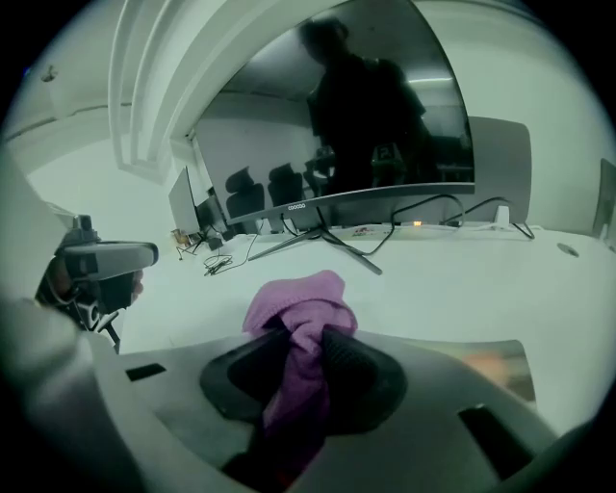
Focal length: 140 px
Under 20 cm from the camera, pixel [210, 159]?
No.
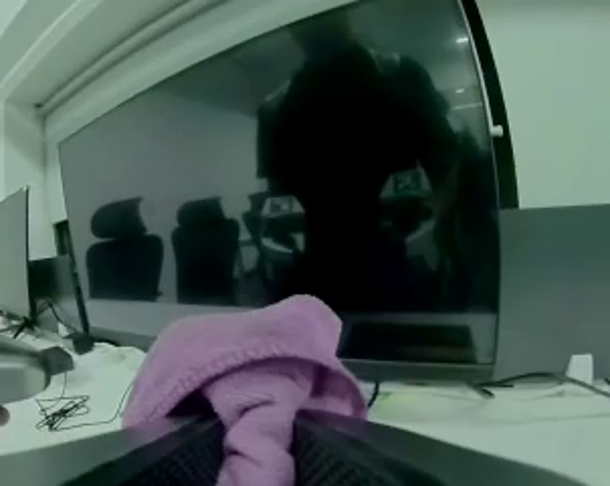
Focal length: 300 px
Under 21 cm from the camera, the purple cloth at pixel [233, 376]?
Yes.
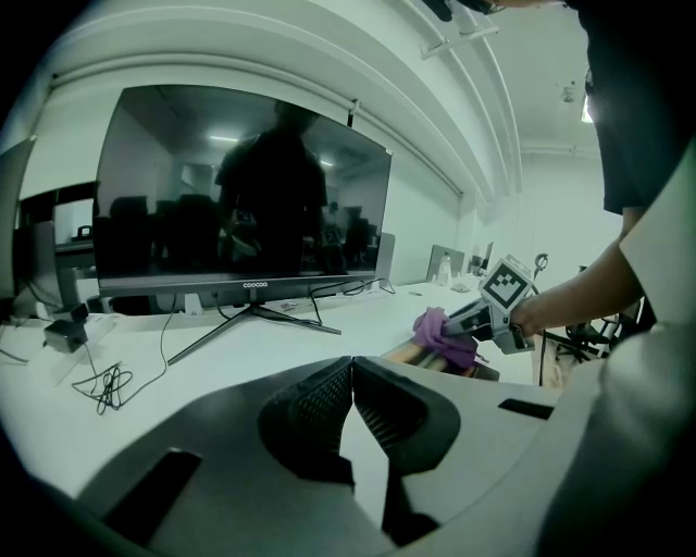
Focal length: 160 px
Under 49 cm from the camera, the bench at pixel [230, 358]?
Yes.
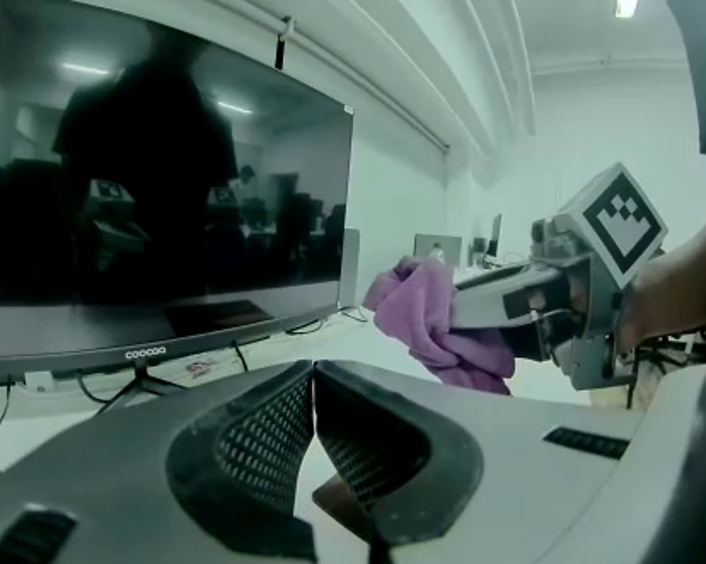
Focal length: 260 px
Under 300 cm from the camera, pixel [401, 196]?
Yes.
